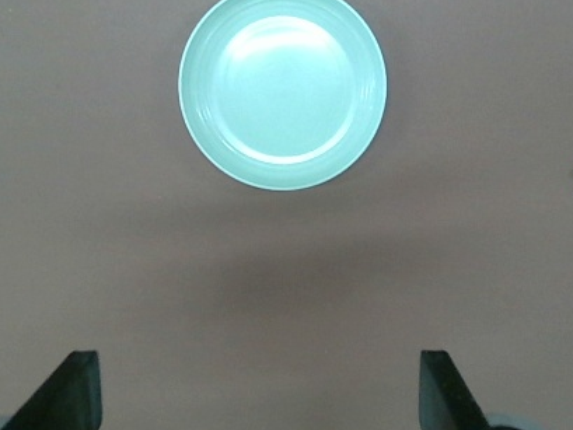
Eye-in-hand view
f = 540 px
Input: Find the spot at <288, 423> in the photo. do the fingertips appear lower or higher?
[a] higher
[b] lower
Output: [a]
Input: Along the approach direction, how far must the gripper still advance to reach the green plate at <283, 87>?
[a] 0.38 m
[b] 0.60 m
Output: [a]
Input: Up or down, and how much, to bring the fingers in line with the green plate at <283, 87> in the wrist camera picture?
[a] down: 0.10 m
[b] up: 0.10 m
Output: [b]
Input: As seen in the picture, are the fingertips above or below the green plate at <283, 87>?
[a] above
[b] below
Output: [b]
